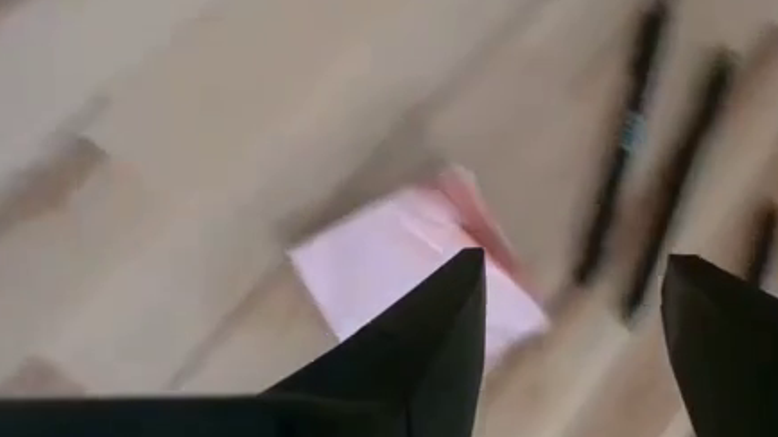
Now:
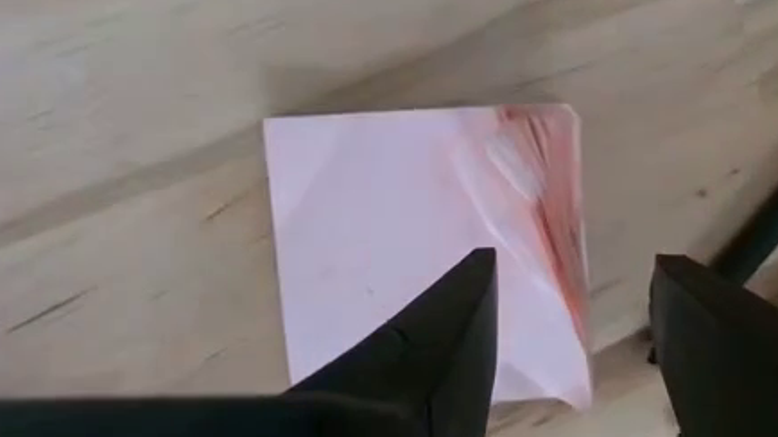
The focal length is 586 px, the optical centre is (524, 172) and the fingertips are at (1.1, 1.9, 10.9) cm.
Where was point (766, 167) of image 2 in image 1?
[598, 138]
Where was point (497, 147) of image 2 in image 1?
[425, 208]
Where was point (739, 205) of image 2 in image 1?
[592, 168]
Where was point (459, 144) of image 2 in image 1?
[403, 215]
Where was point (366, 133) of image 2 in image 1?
[349, 232]
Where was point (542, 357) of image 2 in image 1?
[507, 314]
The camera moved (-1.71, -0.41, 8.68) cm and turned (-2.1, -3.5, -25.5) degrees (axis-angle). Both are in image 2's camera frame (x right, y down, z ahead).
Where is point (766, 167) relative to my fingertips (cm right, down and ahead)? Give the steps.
Match in image 1: (598, 138)
Lens distortion: small
Corrected for the turn = (598, 138) rotated by (2.1, 3.5, 25.5) degrees = (646, 160)
Parallax in x = 646 - 766 = -120 px
Pixels from centre = 646 - 524 = 122 px
Depth = (focal length * move right - pixels from centre * move ahead) / parallax = (586 * (-1.71) - 122 * 8.68) / (-120) = (-1002.06 - 1058.96) / (-120) = -2061.02 / (-120) = 17.2 cm
Right of the camera = (x - centre x) * depth / focal length = (766 - 524) * 17.2 / 586 = 7.1 cm
Down from the camera = (y - centre y) * depth / focal length = (167 - 172) * 17.2 / 586 = -0.1 cm
Offset = (right, down, depth) - fingertips = (7.1, -0.1, 17.2) - (1.1, 1.9, 10.9) = (6.0, -2.0, 6.3) cm
If I closed now, would that point be between the fingertips? no
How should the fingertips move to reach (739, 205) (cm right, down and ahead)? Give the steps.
Match in image 1: (592, 168)
Lens distortion: small
Corrected for the turn = (592, 168) rotated by (2.1, 3.5, 25.5) degrees = (627, 185)
Parallax in x = 627 - 739 = -112 px
Pixels from centre = 627 - 524 = 103 px
Depth = (focal length * move right - pixels from centre * move ahead) / parallax = (586 * (-1.71) - 103 * 8.68) / (-112) = (-1002.06 - 894.04) / (-112) = -1896.1 / (-112) = 16.9 cm
Right of the camera = (x - centre x) * depth / focal length = (739 - 524) * 16.9 / 586 = 6.2 cm
Down from the camera = (y - centre y) * depth / focal length = (205 - 172) * 16.9 / 586 = 1.0 cm
Offset = (right, down, depth) - fingertips = (6.2, 1.0, 16.9) - (1.1, 1.9, 10.9) = (5.1, -0.9, 6.0) cm
If I closed now, would that point be between the fingertips? no
